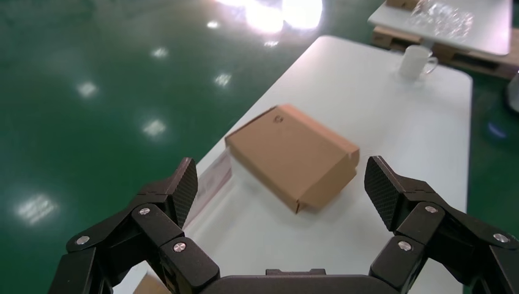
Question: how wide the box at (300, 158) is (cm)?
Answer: about 27.1 cm

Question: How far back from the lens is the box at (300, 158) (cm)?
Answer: about 59.8 cm

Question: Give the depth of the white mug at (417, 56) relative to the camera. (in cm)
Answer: about 72.0 cm

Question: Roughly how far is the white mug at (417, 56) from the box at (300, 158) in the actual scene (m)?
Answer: about 0.452 m

